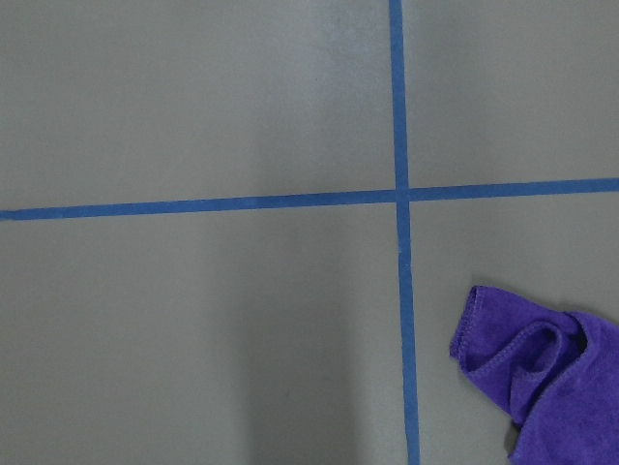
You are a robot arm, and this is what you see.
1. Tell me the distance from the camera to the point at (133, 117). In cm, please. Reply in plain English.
38.2 centimeters.
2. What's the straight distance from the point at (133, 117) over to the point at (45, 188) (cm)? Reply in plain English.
roughly 10.0 centimeters
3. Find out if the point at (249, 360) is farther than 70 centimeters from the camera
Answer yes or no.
no
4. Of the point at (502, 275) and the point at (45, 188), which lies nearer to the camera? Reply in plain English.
The point at (502, 275) is closer.
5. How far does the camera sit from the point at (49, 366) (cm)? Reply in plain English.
The camera is 37.7 centimeters from the point at (49, 366).
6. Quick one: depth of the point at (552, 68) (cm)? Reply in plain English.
33.7 centimeters, roughly.
